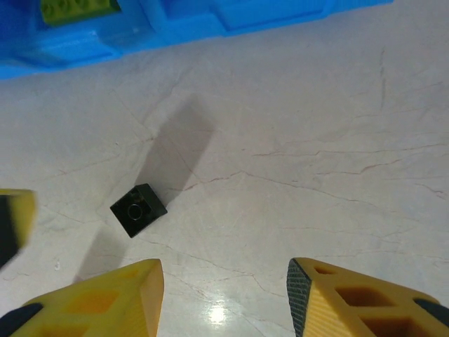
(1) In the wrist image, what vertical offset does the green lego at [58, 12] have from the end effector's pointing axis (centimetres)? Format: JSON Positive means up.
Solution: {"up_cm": 8.9}
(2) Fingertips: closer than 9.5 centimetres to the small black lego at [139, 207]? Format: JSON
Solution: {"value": false}
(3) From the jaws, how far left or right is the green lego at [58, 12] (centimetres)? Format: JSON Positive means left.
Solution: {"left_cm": 13.7}
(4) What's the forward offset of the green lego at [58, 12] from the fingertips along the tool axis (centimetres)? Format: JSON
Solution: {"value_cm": 19.2}
